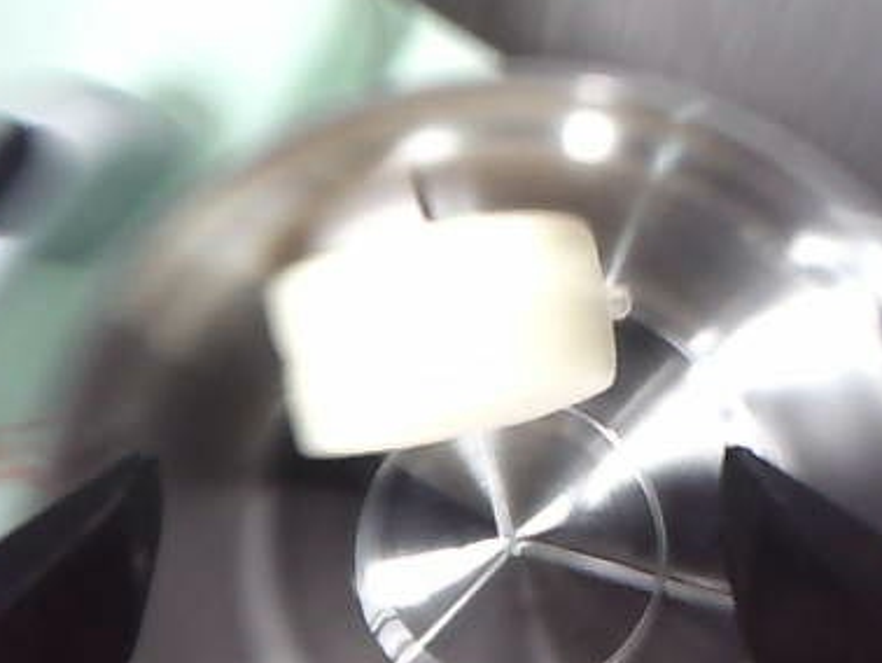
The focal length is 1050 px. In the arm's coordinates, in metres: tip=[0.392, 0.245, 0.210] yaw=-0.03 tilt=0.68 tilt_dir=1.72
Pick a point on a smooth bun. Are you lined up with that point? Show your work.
Smooth bun: at (444, 330)
Spot straight below the gripper: (499, 515)
Error right in the image ≈ -0.005 m
Error up in the image ≈ 0.027 m
Image right, in the arm's axes = (cos(yaw), sin(yaw)) = (cos(-0.03), sin(-0.03)) = (1.000, -0.030)
Image up, in the arm's axes = (-sin(yaw), cos(yaw)) = (0.030, 1.000)
Move = error right · image right + error up · image up = -0.005 · (1.000, -0.030) + 0.027 · (0.030, 1.000) = (-0.004, 0.027) m
New position = tip + move = (0.392, 0.245) + (-0.004, 0.027) = (0.388, 0.272) m
Length of the move = √((-0.004)² + 0.027²) = 0.027 m
Lined up (within 0.02 m)? 0.027 ≥ 0.02, so no
